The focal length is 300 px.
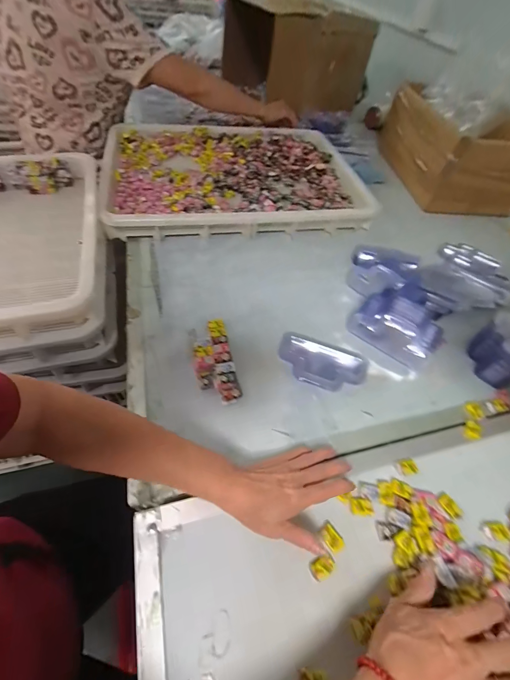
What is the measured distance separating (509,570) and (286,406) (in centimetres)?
31.8

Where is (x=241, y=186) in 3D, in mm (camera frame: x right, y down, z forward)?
(-36, -402, 798)

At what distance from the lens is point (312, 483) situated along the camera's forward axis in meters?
0.359

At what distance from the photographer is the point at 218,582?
0.333 meters

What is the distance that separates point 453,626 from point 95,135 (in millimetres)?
1217

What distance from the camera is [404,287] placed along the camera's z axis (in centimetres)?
55.8

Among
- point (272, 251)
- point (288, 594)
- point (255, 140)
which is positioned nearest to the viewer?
point (288, 594)

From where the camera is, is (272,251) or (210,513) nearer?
(210,513)

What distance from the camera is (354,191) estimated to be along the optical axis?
82.4cm

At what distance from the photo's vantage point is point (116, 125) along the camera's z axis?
865mm

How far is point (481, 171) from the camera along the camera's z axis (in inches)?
30.02

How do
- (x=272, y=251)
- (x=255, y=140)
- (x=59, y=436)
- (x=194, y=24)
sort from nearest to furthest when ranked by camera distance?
(x=59, y=436)
(x=272, y=251)
(x=255, y=140)
(x=194, y=24)

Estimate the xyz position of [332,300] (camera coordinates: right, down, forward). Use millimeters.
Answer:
(154, -78, 606)

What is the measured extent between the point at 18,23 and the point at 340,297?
0.955m

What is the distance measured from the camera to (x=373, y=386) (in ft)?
1.593

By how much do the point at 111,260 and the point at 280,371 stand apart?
0.467 metres

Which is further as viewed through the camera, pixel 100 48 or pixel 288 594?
pixel 100 48

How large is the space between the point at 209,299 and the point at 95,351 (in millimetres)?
227

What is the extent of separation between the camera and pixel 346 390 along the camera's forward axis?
0.476 meters

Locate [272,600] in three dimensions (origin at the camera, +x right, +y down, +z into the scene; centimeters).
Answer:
(1.9, 28.2, 32.9)

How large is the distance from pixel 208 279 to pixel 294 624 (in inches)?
20.96

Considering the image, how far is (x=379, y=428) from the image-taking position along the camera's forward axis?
0.452 meters

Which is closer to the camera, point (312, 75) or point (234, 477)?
point (234, 477)
